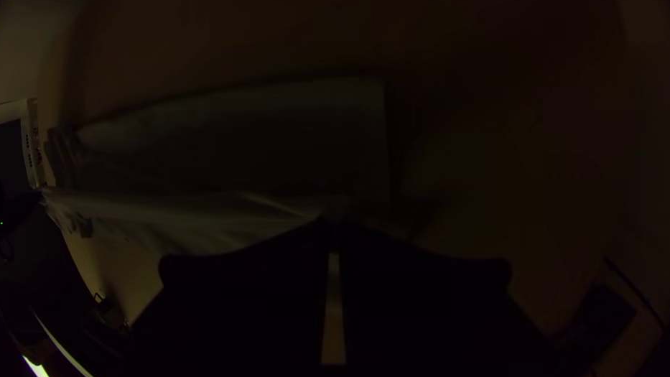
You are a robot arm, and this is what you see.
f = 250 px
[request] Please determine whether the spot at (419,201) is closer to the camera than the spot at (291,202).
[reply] no
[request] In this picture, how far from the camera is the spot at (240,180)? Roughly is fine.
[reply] 14 cm
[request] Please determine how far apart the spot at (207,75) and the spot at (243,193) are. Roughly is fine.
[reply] 10 cm
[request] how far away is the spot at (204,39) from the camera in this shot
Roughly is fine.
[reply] 14 cm
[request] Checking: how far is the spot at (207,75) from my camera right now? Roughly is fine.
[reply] 15 cm
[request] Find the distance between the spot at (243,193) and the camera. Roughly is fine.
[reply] 14 cm
